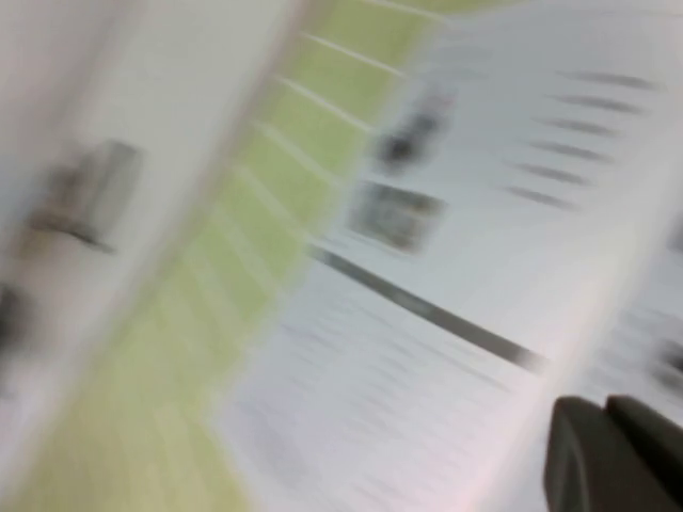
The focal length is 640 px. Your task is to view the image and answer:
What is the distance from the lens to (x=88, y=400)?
1.777 feet

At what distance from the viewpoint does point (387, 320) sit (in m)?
0.30

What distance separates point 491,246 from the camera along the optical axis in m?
0.27

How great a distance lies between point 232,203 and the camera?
0.48 metres

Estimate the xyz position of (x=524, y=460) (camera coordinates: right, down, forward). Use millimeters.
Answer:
(67, 68, 225)

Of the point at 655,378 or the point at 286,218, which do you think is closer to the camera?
the point at 655,378

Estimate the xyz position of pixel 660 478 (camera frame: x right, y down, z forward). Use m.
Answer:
(0.047, 0.030, 0.092)

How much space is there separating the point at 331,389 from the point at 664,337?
157mm

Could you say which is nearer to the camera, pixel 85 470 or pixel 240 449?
pixel 240 449

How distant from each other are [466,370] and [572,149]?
0.317 ft

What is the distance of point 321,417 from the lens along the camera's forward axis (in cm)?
31.3

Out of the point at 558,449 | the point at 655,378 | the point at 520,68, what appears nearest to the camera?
the point at 558,449

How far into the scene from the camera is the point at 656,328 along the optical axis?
0.680ft

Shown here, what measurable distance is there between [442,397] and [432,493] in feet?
0.12

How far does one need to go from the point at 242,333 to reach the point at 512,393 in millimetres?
209

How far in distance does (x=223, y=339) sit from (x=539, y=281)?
23.4cm

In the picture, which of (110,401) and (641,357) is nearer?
(641,357)

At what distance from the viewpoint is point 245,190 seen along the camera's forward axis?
47.2 centimetres

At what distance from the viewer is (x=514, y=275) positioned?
0.25 metres

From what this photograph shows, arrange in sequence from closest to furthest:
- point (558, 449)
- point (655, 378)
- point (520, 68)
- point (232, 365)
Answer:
1. point (558, 449)
2. point (655, 378)
3. point (520, 68)
4. point (232, 365)

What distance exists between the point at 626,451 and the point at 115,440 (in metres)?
0.45

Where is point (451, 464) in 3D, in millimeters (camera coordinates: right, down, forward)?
(46, 77, 247)

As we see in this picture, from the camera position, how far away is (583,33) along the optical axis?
0.868ft
